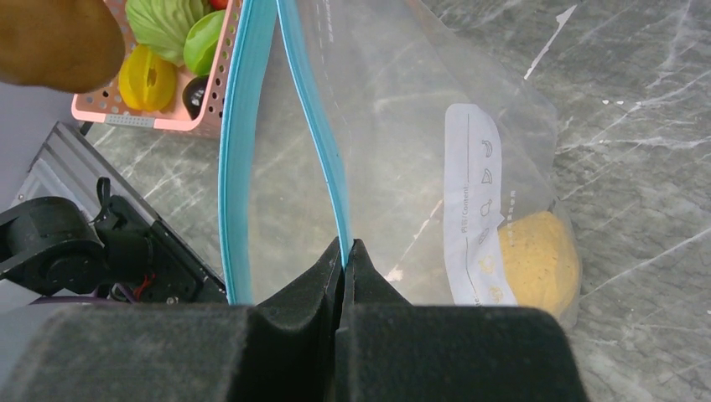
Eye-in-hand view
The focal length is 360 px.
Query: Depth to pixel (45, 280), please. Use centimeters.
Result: 33.6 cm.
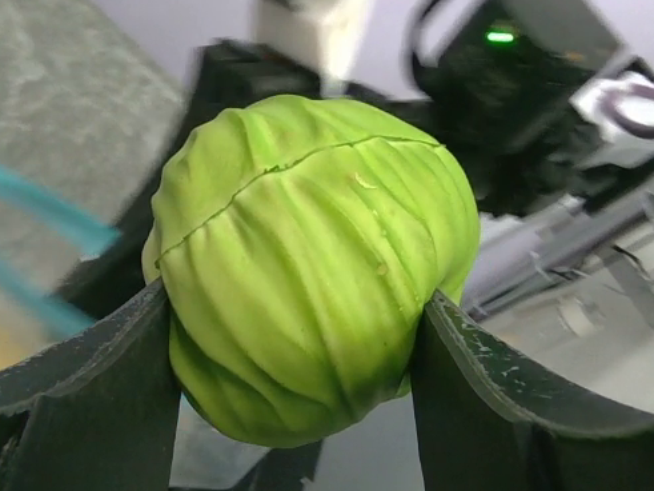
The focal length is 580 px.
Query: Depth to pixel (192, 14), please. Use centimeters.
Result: 71.0 cm.
